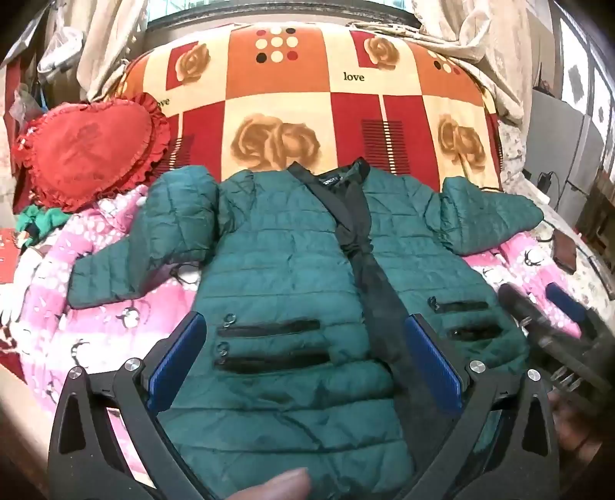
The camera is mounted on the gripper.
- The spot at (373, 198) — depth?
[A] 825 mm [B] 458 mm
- B
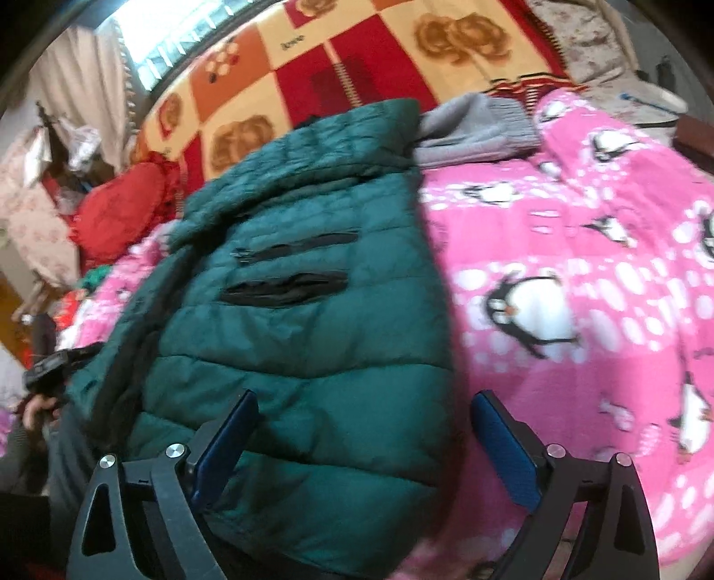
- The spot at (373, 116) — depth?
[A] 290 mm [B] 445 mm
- A
